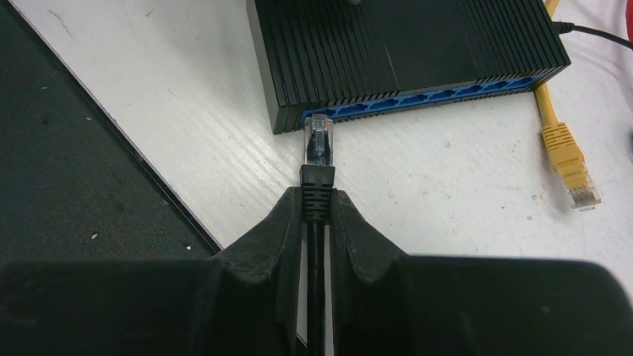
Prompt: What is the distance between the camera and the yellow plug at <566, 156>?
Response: 17.2 cm

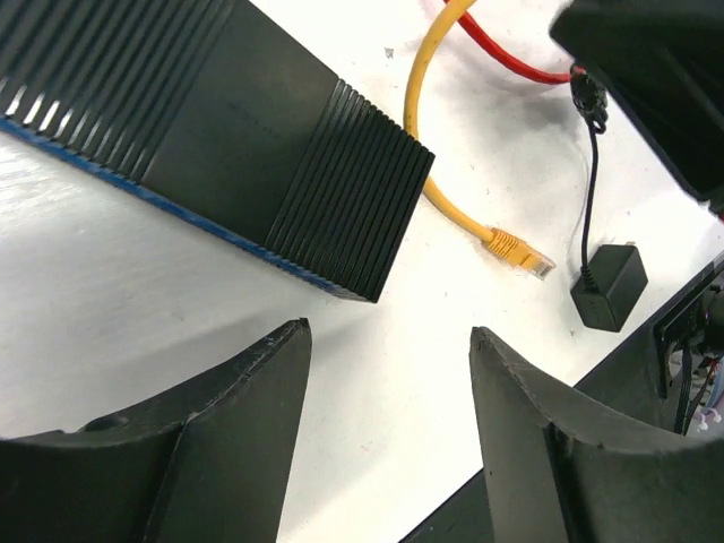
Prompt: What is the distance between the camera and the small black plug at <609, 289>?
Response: 31.4 cm

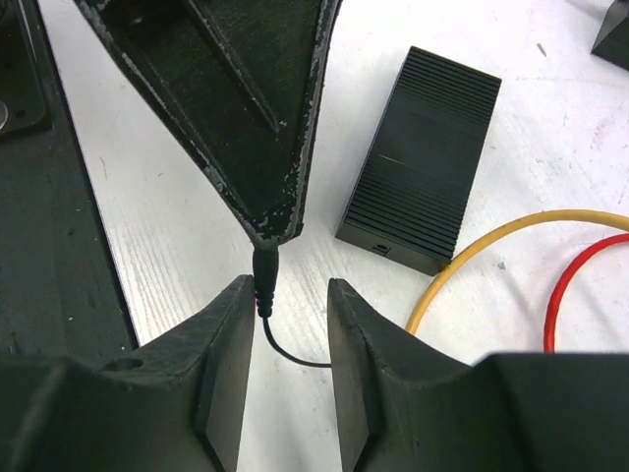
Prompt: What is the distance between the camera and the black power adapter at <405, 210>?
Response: 24.8 cm

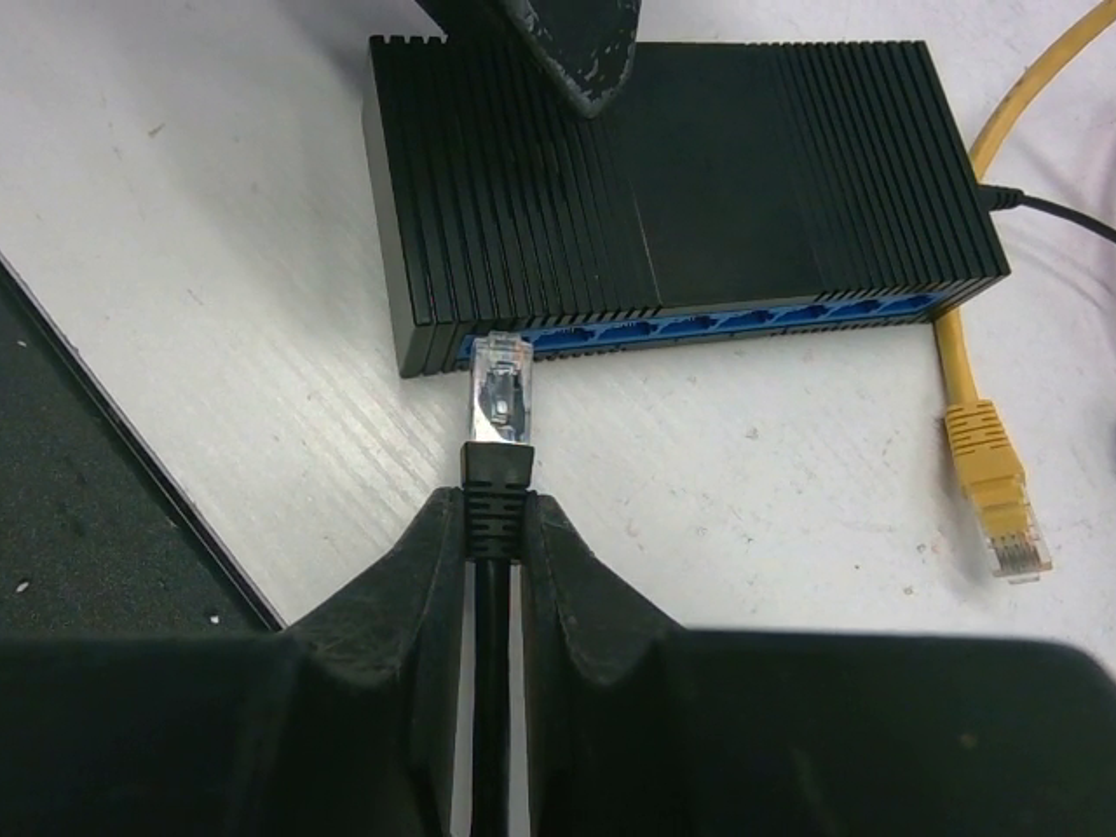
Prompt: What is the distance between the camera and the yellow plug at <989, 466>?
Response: 17.8 cm

